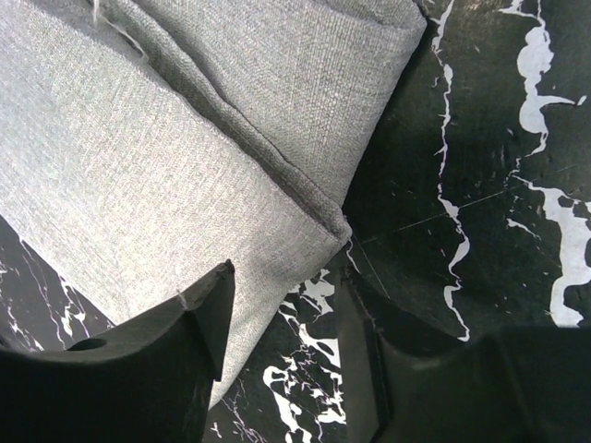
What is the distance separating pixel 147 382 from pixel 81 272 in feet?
0.759

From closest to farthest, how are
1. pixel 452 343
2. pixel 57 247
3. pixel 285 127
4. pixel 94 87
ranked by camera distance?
pixel 452 343 → pixel 285 127 → pixel 94 87 → pixel 57 247

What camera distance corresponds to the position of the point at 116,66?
0.580 feet

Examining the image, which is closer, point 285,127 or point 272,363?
point 285,127

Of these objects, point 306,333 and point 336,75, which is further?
point 306,333

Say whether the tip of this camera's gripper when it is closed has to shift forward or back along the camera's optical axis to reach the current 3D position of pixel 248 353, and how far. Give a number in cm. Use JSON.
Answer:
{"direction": "forward", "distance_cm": 6.4}

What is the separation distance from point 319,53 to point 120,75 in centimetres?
9.7

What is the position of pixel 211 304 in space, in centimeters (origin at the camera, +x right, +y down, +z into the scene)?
(-2.2, 2.2, 10.7)

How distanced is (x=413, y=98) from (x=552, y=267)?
0.072 metres

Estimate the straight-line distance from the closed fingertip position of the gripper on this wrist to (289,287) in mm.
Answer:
34

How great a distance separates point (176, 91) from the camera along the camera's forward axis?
6.70 inches

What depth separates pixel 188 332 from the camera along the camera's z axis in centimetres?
8.8

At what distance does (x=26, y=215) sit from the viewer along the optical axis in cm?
26.6

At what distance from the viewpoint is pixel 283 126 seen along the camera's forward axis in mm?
151

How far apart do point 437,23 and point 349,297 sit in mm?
84

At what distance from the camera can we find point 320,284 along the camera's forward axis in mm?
182

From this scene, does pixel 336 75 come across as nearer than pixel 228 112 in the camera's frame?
Yes

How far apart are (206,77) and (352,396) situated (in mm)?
128

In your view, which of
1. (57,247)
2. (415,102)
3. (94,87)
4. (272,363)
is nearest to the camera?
(415,102)

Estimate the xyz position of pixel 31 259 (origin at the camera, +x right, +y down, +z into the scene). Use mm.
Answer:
(-212, 31, 322)

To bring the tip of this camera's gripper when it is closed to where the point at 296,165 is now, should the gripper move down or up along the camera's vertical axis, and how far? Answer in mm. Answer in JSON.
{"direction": "up", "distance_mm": 41}

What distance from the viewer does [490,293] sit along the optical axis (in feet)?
0.470

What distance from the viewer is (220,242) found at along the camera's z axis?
0.187m

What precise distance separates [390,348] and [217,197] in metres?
0.127

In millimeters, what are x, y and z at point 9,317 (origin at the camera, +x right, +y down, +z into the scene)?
(-290, 98, 406)

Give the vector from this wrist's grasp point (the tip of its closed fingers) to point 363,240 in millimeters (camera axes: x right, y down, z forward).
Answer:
(32, -12, 12)

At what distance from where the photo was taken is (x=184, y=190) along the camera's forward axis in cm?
19.0
